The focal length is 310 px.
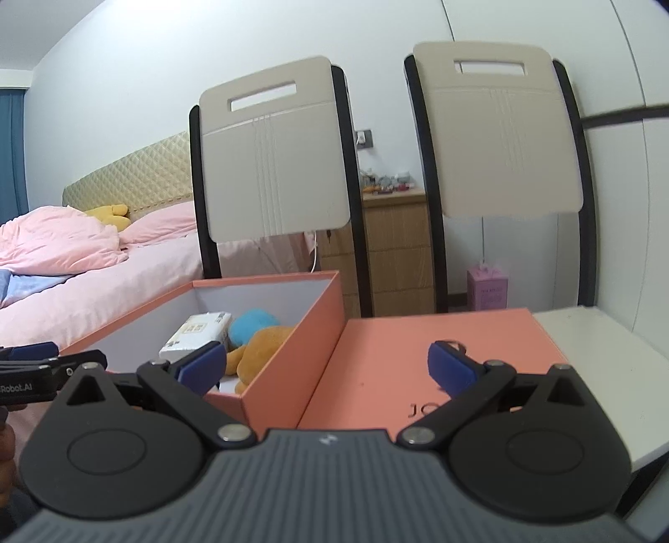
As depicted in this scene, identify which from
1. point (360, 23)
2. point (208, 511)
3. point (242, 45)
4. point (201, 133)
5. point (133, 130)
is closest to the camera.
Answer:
point (208, 511)

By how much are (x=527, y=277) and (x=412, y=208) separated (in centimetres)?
44.4

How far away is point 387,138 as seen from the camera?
1.288m

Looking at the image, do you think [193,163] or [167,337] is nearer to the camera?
[167,337]

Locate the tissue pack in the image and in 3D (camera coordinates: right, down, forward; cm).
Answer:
[196,334], at (-19.9, 9.9, 44.4)

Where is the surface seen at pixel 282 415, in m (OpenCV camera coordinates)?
(-0.037, 0.125, 0.245)

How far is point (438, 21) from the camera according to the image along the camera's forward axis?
105.5 centimetres

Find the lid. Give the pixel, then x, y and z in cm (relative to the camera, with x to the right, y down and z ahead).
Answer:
(418, 359), at (11.4, 10.9, 36.0)

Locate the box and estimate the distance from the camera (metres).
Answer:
[289,371], 0.271 metres

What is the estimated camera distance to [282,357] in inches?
10.26

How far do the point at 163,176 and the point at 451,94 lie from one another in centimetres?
143.7

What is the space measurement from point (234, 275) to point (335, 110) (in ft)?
1.444

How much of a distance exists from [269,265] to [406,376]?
2.112ft

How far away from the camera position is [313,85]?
0.501 m

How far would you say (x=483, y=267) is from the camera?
116.6cm

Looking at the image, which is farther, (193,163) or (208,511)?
(193,163)

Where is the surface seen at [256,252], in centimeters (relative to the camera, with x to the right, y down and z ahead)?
(-19.0, -4.7, 85.2)

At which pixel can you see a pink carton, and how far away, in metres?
(487,287), 1.068 metres

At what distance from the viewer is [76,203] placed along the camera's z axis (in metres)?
1.603

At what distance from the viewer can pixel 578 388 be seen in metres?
0.060

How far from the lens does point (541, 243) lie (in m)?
0.727
